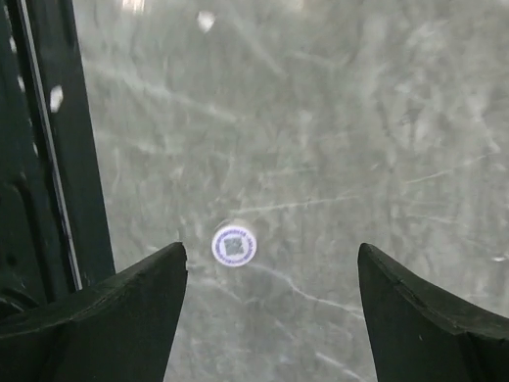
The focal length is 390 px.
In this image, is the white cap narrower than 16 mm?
no
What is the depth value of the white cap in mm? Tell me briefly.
Estimated at 250 mm.
